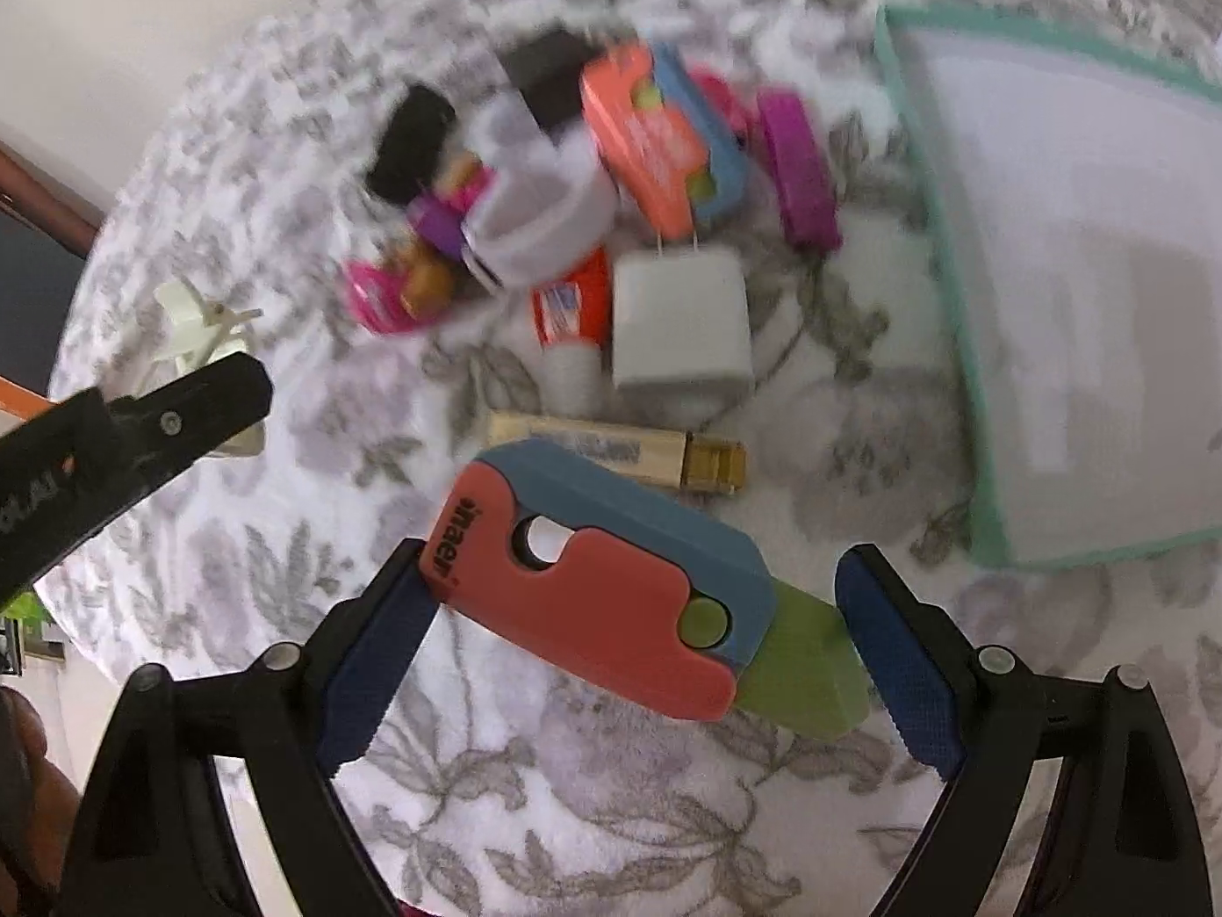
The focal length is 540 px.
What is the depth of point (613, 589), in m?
0.097
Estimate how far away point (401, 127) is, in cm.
22.0
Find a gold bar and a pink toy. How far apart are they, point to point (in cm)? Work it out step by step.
Gold bar: at (664, 458), depth ≈ 15.3 cm
Pink toy: at (781, 138), depth ≈ 18.9 cm
Gap in the image plane ≈ 12.8 cm
Depth gap = 18.9 - 15.3 = 3.6 cm
Straight-line distance = sqrt(gap in the image plane^2 + depth gap^2) = sqrt(12.8^2 + 3.6^2) = 13.3 cm
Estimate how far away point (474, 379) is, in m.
0.198
